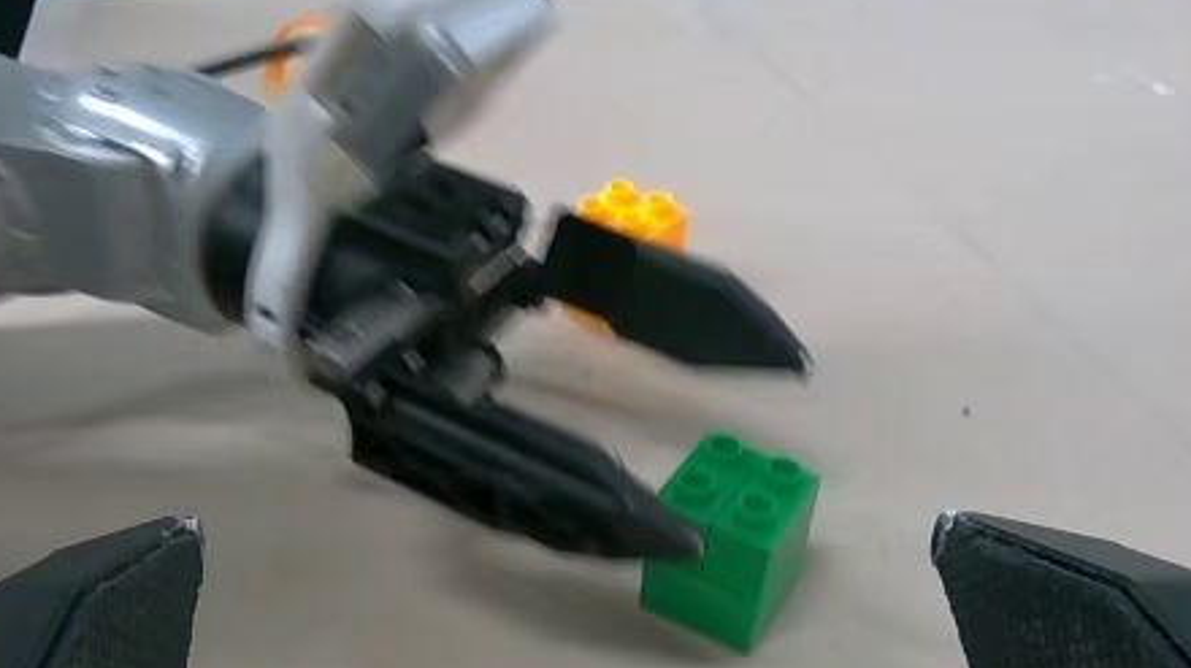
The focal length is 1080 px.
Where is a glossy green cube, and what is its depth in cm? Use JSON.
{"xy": [748, 496], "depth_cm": 24.7}
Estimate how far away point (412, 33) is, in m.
0.203
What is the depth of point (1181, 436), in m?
0.311
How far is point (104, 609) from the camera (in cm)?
7.8
